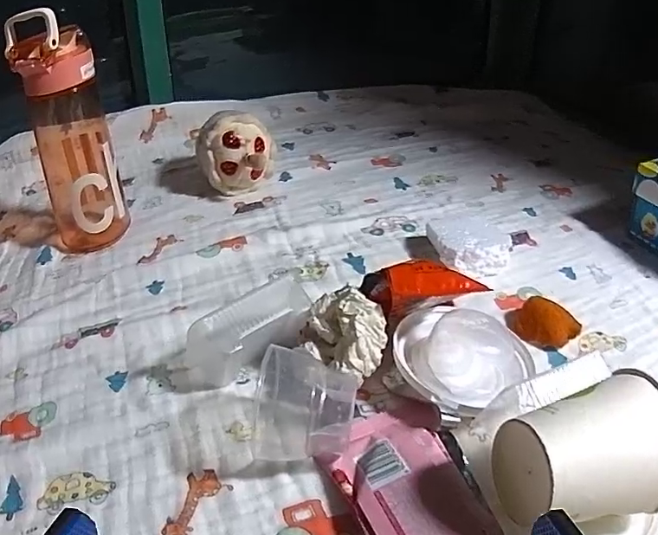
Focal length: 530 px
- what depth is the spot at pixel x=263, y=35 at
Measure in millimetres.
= 711
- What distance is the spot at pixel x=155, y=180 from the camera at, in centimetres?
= 60.4
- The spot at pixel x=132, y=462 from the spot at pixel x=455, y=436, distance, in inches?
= 7.6
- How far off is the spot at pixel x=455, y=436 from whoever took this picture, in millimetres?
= 297
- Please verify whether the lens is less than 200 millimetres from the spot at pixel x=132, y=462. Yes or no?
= No
